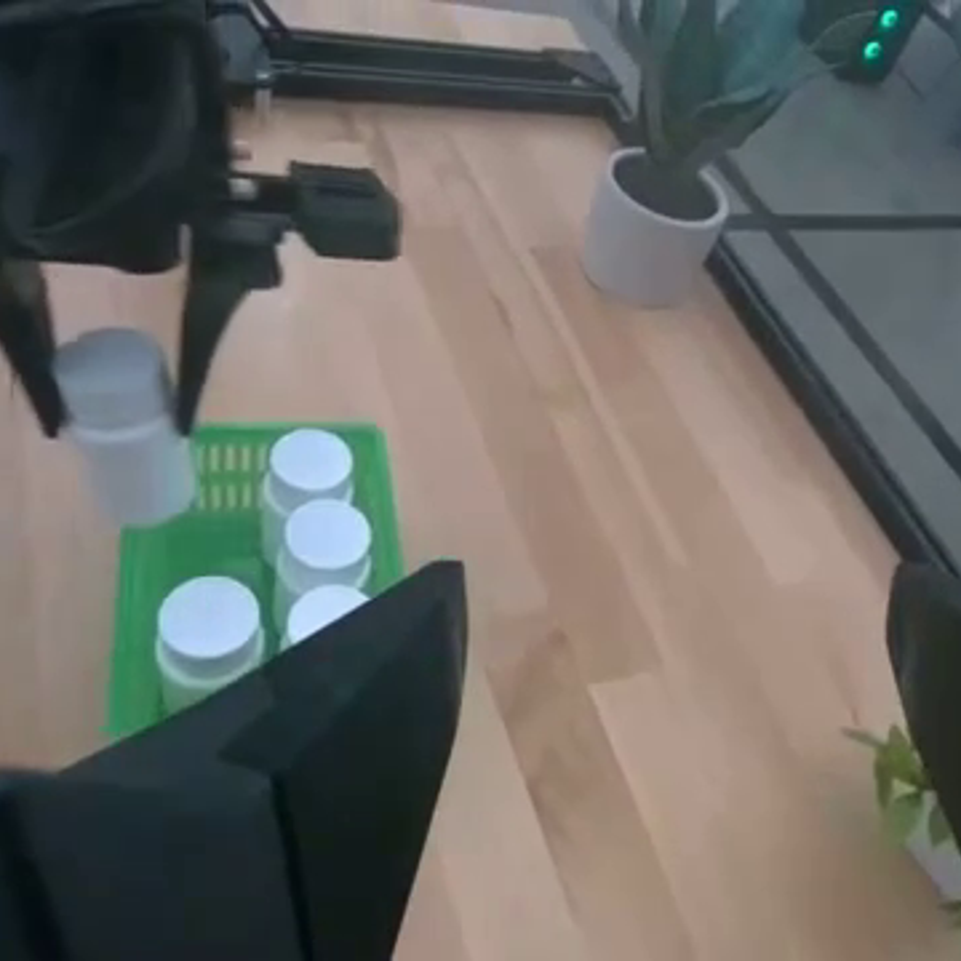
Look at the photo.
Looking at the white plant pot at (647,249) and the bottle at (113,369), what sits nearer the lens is the bottle.
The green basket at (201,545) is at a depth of 425 mm.
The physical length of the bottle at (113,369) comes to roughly 78 mm.
